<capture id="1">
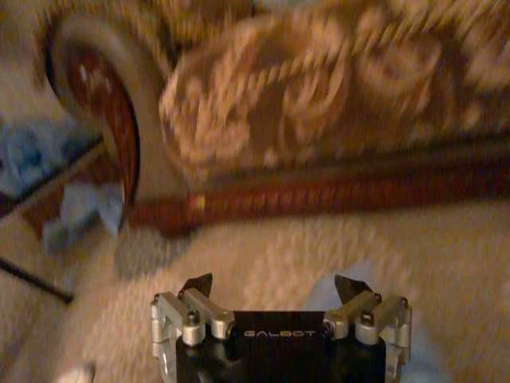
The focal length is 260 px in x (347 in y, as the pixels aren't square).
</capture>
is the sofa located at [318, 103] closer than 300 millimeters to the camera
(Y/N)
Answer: N
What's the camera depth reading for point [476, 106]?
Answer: approx. 471 millimeters
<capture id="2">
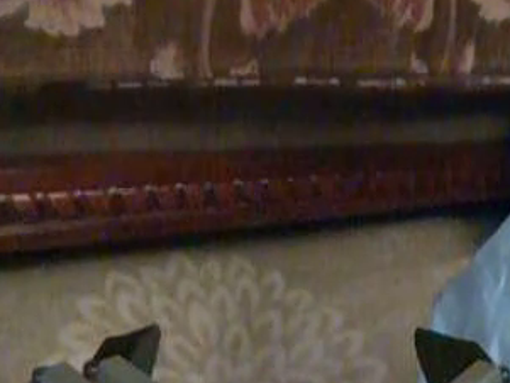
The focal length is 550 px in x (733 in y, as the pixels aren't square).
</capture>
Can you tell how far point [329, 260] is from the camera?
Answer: approx. 895 millimeters
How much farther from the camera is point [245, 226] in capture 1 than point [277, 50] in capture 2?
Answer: 351 millimeters
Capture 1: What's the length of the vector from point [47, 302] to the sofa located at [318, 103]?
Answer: approx. 1087 millimeters
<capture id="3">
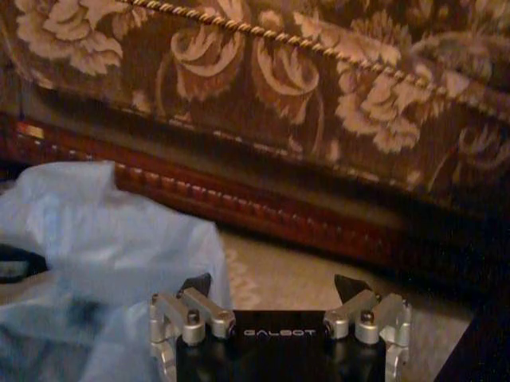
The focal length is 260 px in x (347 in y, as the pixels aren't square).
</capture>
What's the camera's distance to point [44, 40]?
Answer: approx. 473 millimeters
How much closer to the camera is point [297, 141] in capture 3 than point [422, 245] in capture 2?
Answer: 467 millimeters
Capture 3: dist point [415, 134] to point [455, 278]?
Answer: approx. 433 millimeters
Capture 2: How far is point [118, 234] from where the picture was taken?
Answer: approx. 680 millimeters
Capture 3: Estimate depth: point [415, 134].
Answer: approx. 532 millimeters
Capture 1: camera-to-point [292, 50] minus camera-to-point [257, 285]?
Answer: approx. -233 millimeters
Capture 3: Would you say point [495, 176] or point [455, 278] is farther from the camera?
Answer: point [455, 278]
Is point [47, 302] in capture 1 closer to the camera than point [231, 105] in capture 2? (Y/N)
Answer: N
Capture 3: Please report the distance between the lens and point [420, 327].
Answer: approx. 714 millimeters
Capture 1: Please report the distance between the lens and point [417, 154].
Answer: approx. 630 millimeters
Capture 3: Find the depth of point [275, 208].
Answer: approx. 674 millimeters
